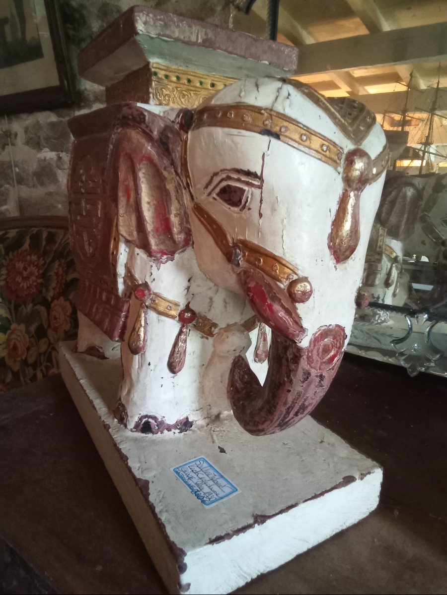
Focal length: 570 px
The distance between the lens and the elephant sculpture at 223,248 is 551 millimeters.
